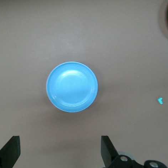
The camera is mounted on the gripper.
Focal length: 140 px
In end-effector terms, how much left/right and up/down until the tool tip points at the blue plate at (72, 87)? (in cm) Tell me briefly.
2.0 cm right and 2.7 cm up, then it's aligned.
Project the fingertip-to-blue plate at (72, 87) vector onto the approach axis: how long is it? (in cm) Tell me briefly.
Looks like 39.0 cm.
